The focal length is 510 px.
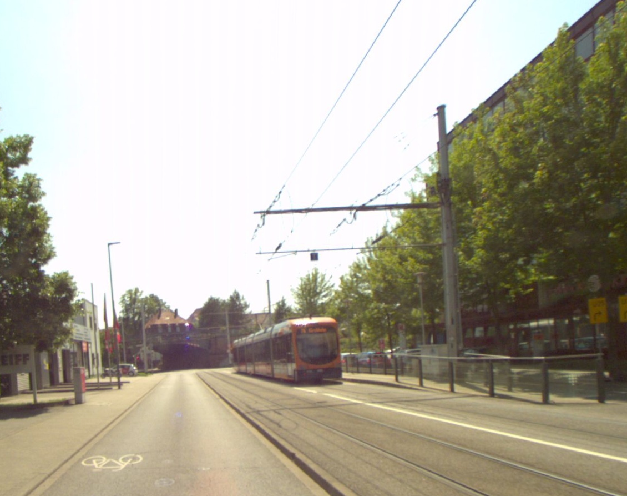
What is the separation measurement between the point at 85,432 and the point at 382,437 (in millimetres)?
6714

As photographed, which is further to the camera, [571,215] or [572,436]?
[571,215]

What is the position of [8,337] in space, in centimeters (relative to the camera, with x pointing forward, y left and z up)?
(1469, 1000, -269)

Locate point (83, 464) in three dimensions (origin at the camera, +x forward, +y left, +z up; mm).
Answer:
(7401, 3840, -3534)

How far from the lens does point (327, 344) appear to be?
1014 inches

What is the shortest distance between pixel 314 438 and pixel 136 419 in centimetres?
696

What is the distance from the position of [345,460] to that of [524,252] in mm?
14081

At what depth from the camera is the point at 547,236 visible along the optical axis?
64.4 feet

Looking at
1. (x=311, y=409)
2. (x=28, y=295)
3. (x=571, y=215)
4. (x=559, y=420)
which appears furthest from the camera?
(x=571, y=215)

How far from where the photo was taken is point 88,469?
23.0 feet

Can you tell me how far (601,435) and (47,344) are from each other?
16137 mm

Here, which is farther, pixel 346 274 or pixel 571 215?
pixel 346 274

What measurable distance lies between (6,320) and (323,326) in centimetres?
1431

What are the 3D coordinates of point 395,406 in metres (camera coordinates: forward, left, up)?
(14.10, -2.13, -4.28)

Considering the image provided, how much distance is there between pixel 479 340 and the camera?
37.2 metres

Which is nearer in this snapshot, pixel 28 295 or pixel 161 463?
pixel 161 463

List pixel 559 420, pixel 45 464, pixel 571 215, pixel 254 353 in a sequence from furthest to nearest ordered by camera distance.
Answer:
pixel 254 353 → pixel 571 215 → pixel 559 420 → pixel 45 464

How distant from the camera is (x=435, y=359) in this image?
20723mm

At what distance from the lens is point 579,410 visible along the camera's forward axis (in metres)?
12.6

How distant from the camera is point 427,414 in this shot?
39.8 ft

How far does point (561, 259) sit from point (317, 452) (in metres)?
17.4

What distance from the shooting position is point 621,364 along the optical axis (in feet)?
84.9

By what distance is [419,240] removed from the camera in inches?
1030
